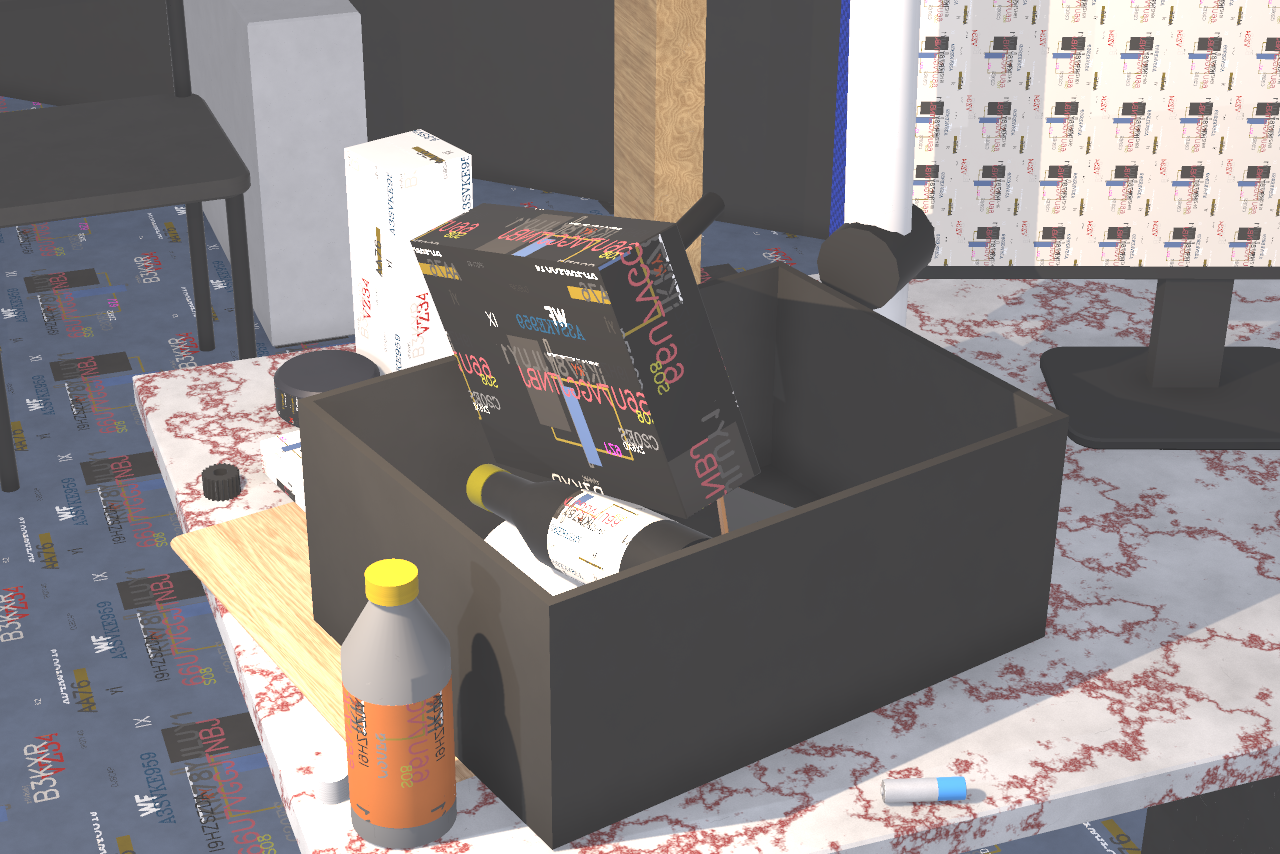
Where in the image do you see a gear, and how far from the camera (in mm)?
[221,482], 1645 mm

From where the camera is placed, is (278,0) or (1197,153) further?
(278,0)

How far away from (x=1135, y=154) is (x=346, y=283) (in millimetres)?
2278

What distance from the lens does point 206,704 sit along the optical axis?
286.8 centimetres

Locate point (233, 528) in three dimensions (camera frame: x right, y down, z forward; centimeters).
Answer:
(-29.9, 7.5, 161.5)

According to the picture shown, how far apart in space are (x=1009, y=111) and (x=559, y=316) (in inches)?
21.11

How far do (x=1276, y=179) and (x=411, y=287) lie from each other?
0.684m

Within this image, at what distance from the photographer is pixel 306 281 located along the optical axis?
3770mm

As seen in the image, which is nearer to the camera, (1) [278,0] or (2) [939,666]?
(2) [939,666]

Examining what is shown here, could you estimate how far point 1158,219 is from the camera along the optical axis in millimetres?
1729

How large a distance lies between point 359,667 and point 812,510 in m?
0.283

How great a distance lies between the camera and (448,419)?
149.8 cm

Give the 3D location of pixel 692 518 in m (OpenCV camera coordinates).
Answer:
(0.039, 0.068, 1.627)

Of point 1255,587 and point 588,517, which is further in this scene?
point 1255,587

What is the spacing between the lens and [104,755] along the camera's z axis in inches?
109.01

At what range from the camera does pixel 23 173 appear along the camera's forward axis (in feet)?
10.740

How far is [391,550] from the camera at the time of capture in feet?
4.489

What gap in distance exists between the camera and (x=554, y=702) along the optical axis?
4.083 ft

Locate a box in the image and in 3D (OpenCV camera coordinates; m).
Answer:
(381,230), at (-0.204, -0.155, 1.732)
